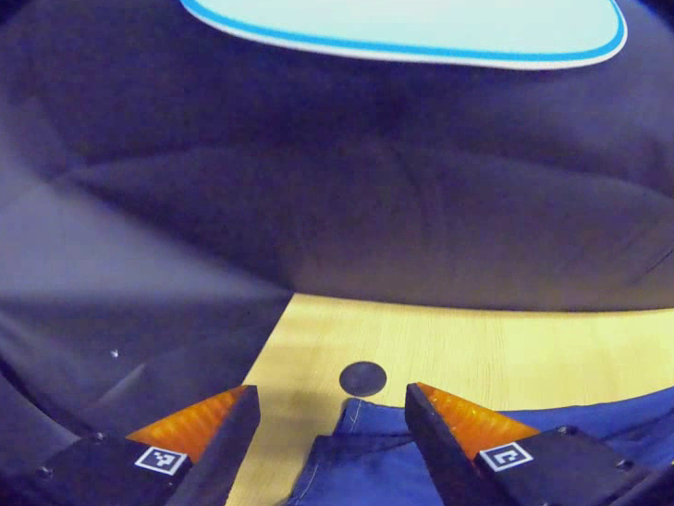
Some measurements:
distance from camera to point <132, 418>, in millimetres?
Approximately 340 millimeters
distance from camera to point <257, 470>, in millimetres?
Approximately 222 millimeters
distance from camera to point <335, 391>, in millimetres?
Approximately 315 millimeters
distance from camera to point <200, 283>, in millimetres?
Approximately 392 millimeters
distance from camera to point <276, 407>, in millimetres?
Approximately 299 millimeters
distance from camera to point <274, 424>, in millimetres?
Approximately 278 millimeters
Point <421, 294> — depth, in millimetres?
Approximately 373 millimeters
